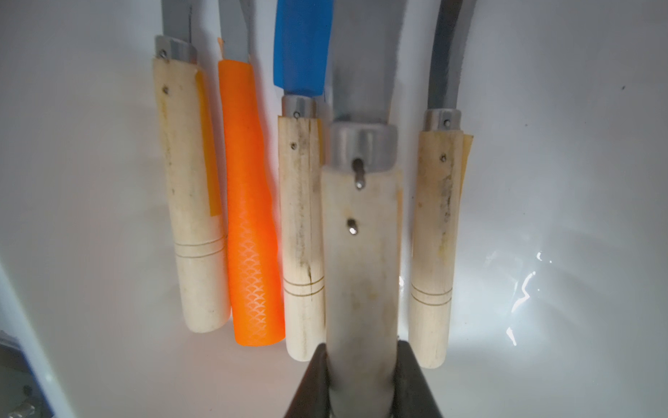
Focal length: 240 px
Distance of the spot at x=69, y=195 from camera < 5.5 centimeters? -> No.
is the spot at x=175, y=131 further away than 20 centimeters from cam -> No.
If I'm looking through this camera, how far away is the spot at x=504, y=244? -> Around 13.6 centimeters.
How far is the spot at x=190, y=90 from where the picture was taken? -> Around 11.3 centimeters.
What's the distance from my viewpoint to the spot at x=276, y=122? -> Around 12.7 centimeters.
